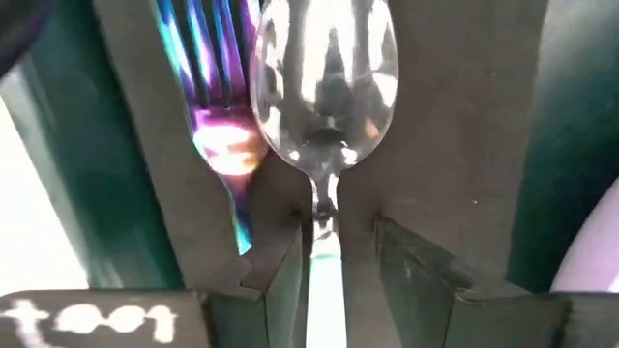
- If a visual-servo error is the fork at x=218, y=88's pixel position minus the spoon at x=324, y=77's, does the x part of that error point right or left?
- left
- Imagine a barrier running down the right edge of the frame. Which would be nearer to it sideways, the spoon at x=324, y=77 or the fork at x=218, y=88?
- the spoon
